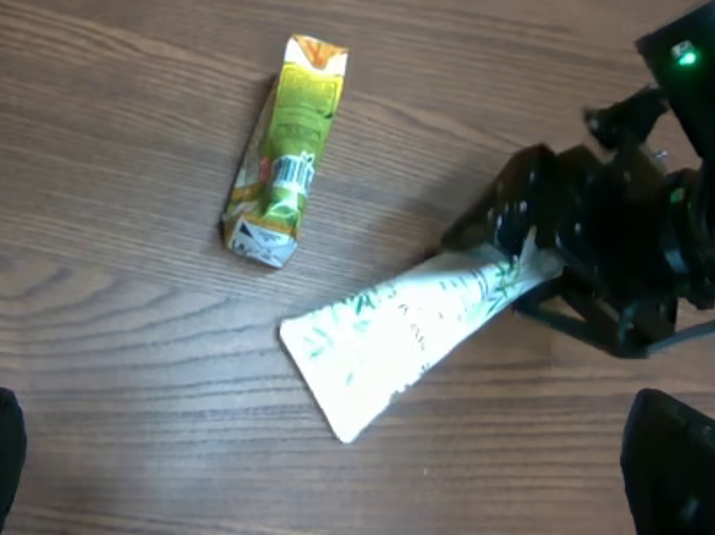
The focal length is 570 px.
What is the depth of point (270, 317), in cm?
34.6
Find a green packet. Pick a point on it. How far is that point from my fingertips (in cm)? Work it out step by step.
Where the fingertips would meet: at (308, 421), depth ≈ 9.5 cm
Green packet: at (263, 219), depth ≈ 31.0 cm
Ahead = object depth − fingertip depth = 31.0 − 9.5 = 21.5 cm
Right of the fingertips ≈ -2.7 cm
Down from the fingertips ≈ -3.4 cm
Distance = √(ahead² + right² + down²) = √(21.5² + (-2.7)² + (-3.4)²) = 21.9 cm
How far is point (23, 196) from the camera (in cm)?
32.9
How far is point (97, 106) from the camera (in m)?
0.357
